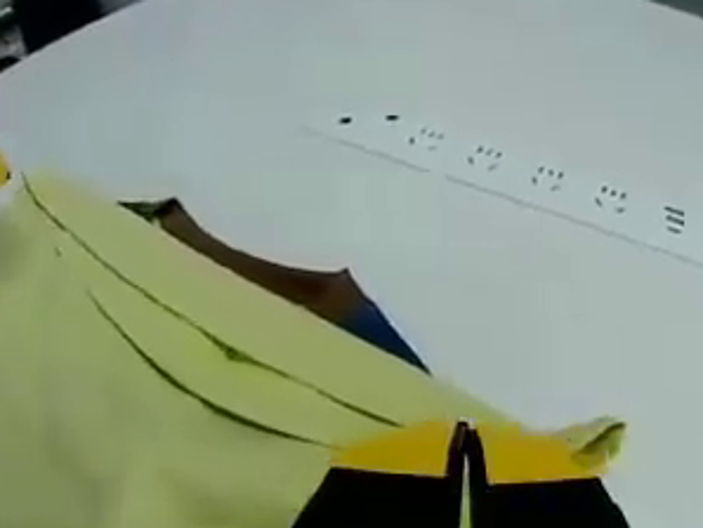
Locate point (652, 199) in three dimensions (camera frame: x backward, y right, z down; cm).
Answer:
(-26.6, 18.5, -3.7)

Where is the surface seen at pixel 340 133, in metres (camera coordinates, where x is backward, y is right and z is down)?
(-0.329, -0.008, -0.087)

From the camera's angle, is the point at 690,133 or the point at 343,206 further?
the point at 690,133

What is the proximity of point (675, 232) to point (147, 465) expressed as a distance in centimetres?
28.8

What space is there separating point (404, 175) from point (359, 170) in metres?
0.027

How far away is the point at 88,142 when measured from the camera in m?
0.340

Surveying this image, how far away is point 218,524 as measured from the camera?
146 millimetres

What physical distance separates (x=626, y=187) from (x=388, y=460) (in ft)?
0.855

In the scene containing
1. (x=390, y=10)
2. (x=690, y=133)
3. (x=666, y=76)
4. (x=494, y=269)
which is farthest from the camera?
(x=390, y=10)

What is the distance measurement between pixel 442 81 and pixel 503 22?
0.185 metres

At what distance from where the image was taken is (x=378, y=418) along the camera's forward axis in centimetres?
17.3

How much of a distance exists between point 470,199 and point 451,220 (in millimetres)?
22

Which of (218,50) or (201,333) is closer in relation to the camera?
(201,333)

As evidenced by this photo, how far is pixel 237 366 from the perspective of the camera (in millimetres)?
192

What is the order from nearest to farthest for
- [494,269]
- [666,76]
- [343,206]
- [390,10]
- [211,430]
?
[211,430] → [494,269] → [343,206] → [666,76] → [390,10]

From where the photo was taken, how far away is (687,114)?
1.121 ft

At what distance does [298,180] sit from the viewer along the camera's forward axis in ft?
0.962

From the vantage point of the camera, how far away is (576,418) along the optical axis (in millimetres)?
177

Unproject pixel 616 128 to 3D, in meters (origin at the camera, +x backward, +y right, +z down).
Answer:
(-0.325, 0.197, -0.100)

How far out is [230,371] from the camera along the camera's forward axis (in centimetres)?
19.1

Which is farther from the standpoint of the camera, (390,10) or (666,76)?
(390,10)

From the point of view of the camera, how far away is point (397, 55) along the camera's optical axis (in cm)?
42.0

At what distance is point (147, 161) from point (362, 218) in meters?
0.160
